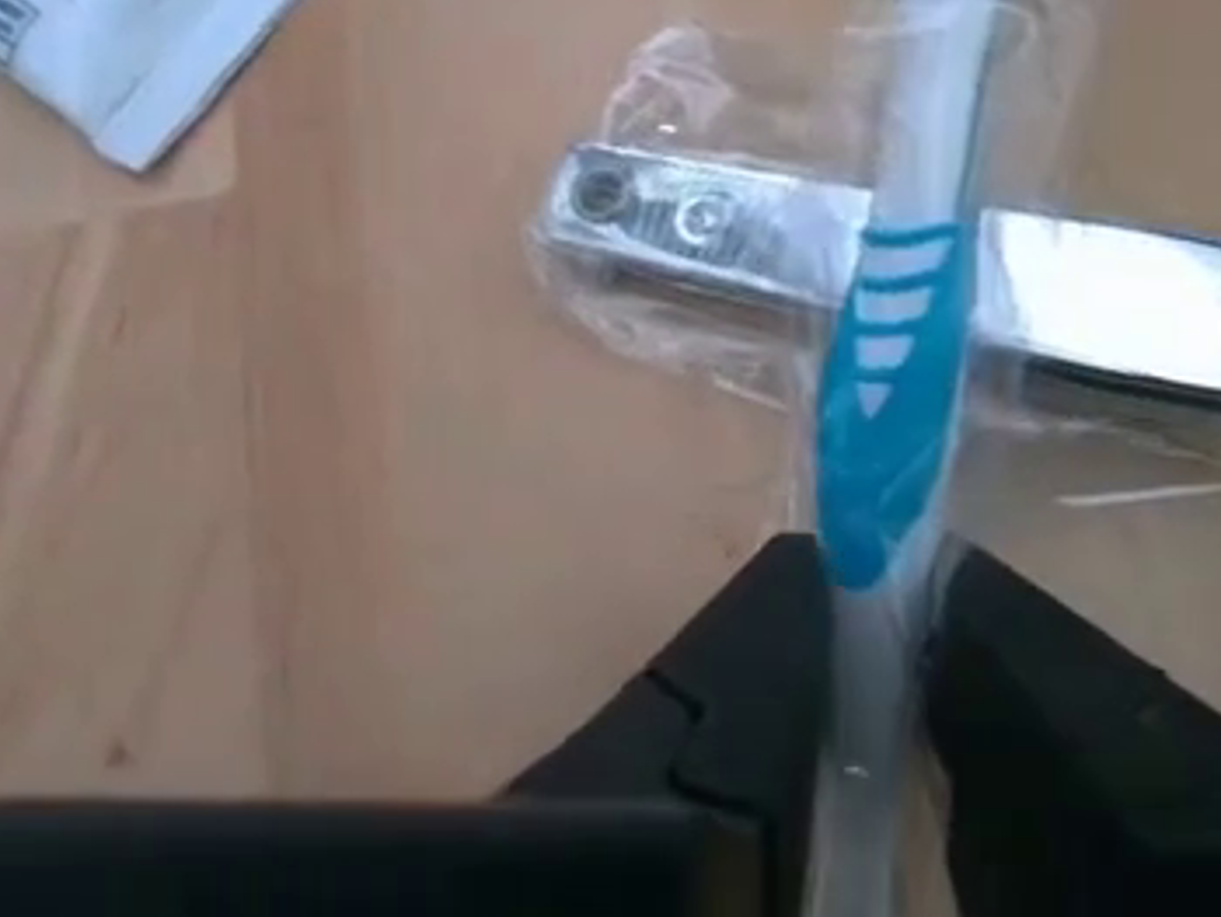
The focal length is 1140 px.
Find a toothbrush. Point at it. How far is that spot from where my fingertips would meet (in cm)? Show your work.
Where the fingertips would meet: pixel (891, 578), depth ≈ 10.9 cm
Toothbrush: pixel (894, 378), depth ≈ 9.9 cm
Ahead = object depth − fingertip depth = 9.9 − 10.9 = -1.0 cm
Right of the fingertips ≈ -0.1 cm
Down from the fingertips ≈ -1.9 cm
Total distance = √(ahead² + right² + down²) = √((-1.0)² + (-0.1)² + (-1.9)²) = 2.1 cm
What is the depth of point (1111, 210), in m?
0.116
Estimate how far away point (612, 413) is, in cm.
11.4
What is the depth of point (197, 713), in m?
0.109
